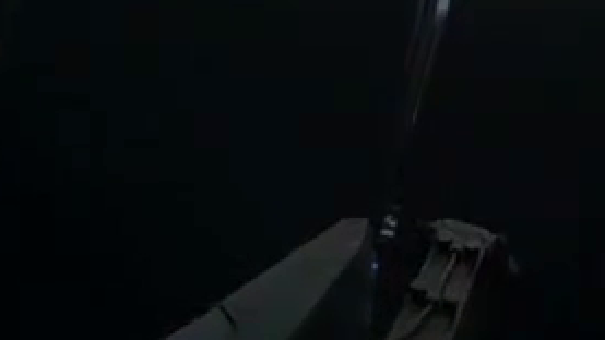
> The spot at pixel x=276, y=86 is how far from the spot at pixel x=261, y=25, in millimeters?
125
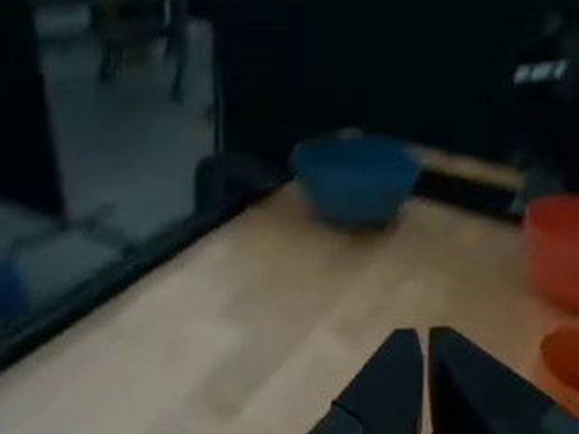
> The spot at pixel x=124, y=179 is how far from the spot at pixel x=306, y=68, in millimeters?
1585
